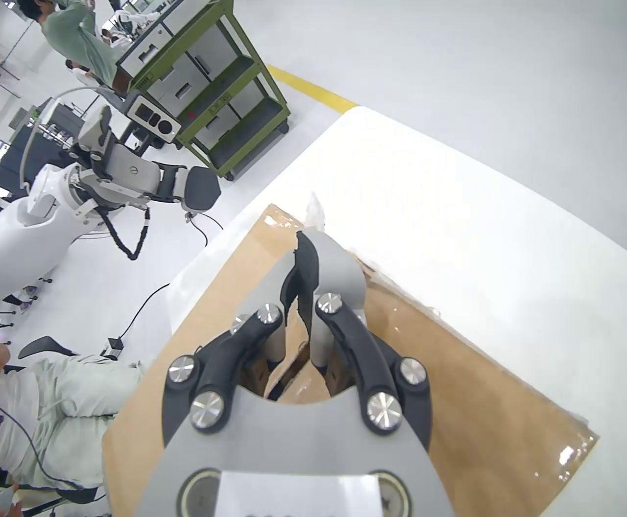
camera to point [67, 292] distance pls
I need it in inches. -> That's 90 in.
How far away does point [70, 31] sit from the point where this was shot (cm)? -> It's 141 cm away.
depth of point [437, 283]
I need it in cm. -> I'd say 27 cm.
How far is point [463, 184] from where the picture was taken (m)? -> Its depth is about 0.30 m.
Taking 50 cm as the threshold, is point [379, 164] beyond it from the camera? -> no
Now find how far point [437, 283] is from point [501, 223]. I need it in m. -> About 0.11 m, straight-line.
